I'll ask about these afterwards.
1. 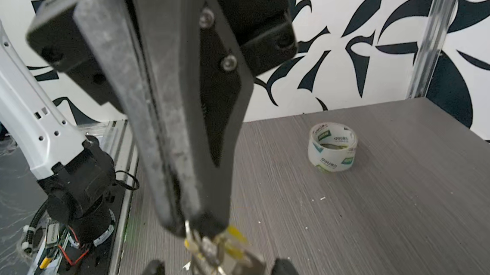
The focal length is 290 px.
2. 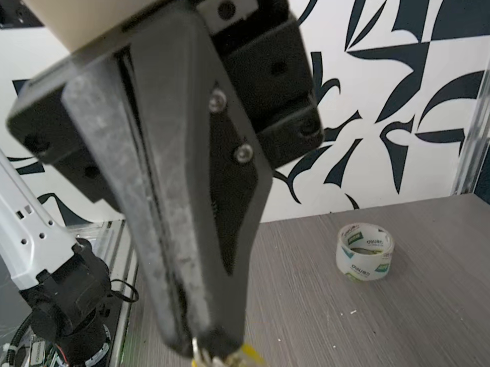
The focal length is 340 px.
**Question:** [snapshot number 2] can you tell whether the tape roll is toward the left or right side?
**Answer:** right

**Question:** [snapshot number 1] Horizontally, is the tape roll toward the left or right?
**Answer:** right

